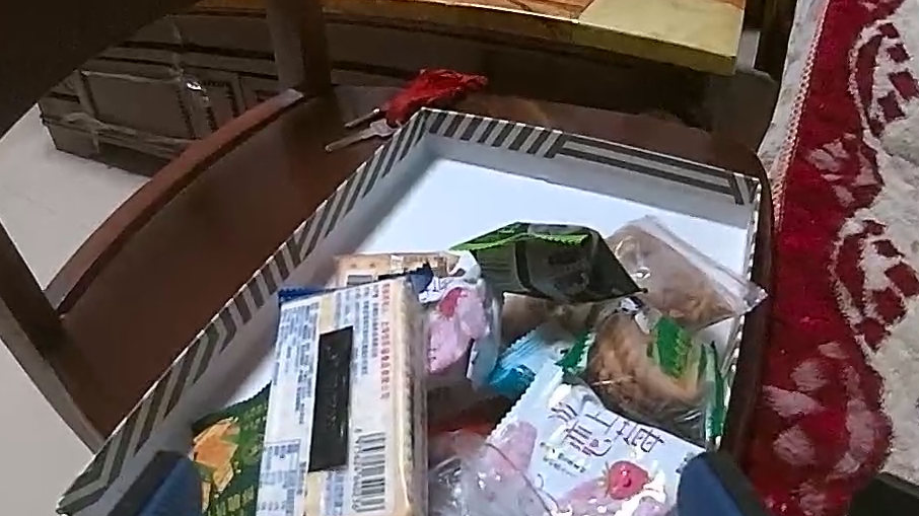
> Seen from the reverse side of a transparent slide of this photo, which side of the long cracker pack near (346, 428) is the pink strawberry packet near (599, 468) on: right or left? Return JSON.
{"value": "left"}
> If the pink strawberry packet near (599, 468) drifted to the right in the image, would it gain clearance from the long cracker pack near (346, 428)? Return JSON.
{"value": "yes"}
